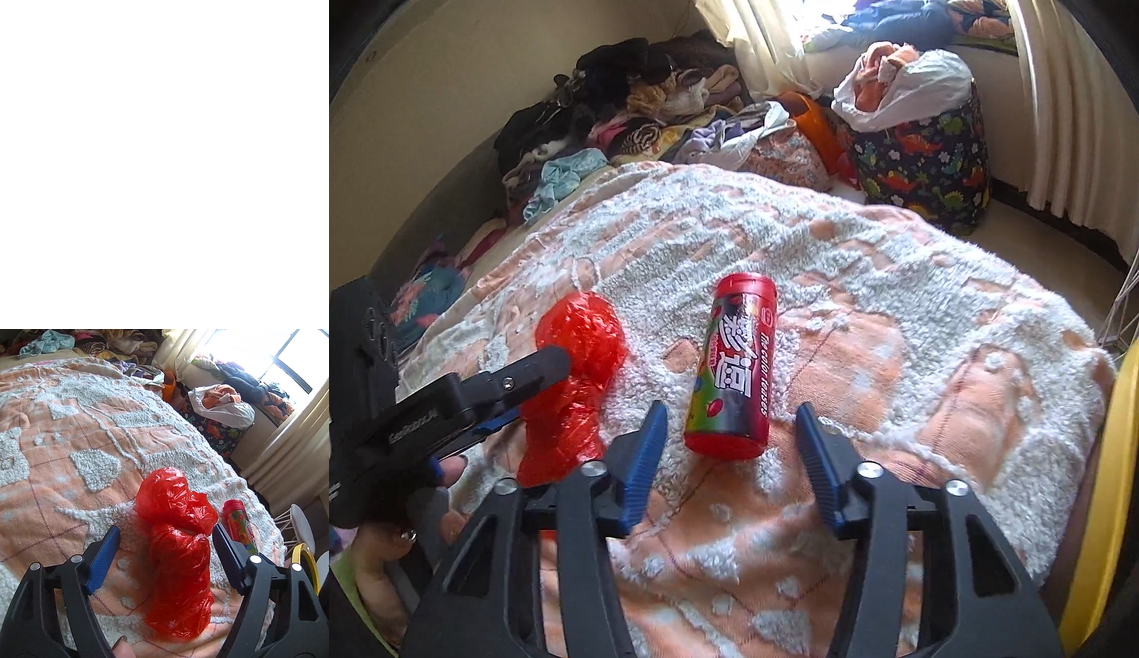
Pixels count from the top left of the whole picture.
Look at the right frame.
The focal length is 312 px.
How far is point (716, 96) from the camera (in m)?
1.271
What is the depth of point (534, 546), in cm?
5.5
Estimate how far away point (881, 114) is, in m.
0.637
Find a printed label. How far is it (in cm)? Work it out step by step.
Position in the image: (737, 372)
Endpoints: (701, 361), (770, 367)
Span in the image = sqrt((770 - 701)**2 + (367 - 361)**2) = 69 px
Actual span ~ 3.0 cm
Depth = focal length * actual span / span in the image = 312 * 3.0 / 69 = 13.6 cm
